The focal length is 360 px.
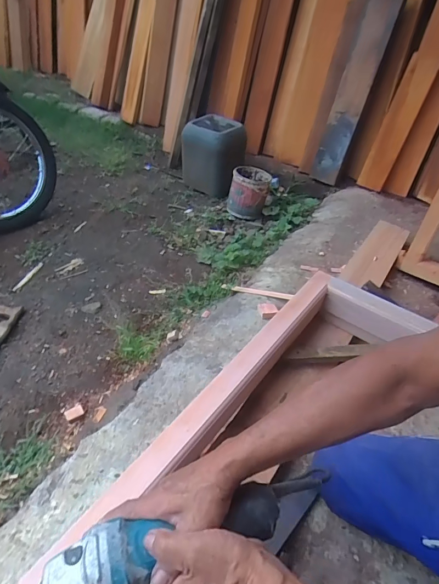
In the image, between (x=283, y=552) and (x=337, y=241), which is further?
(x=337, y=241)

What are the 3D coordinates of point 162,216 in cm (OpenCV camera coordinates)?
(-26.5, -35.4, 168.2)

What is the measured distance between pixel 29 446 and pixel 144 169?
63.25 inches

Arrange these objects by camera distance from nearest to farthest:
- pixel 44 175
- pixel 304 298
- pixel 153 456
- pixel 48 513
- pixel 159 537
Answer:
1. pixel 159 537
2. pixel 153 456
3. pixel 48 513
4. pixel 304 298
5. pixel 44 175

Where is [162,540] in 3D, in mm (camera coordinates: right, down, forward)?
(-55, 242, 350)

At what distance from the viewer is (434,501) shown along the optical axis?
1.639 ft

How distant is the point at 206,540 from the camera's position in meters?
0.347

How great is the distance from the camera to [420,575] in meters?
0.601

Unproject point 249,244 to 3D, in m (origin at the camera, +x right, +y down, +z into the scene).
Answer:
(0.120, -0.193, 1.451)

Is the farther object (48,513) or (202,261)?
(202,261)

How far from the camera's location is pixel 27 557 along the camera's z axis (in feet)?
1.928

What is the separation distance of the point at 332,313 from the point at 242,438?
578 millimetres

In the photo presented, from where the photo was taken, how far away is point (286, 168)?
1990 mm

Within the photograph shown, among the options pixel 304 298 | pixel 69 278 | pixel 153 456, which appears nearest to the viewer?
pixel 153 456

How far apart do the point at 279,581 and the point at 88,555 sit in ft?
0.607

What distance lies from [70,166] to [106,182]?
12.32 inches

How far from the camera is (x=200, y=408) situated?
23.92 inches

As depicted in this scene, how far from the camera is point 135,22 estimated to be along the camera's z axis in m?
2.116

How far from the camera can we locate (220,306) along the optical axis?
1.132 meters

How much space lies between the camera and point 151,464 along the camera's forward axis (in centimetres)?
53.8

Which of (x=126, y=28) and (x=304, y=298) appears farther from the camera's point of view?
(x=126, y=28)

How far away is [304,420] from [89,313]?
89.6cm

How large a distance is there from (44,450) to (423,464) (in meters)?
0.746
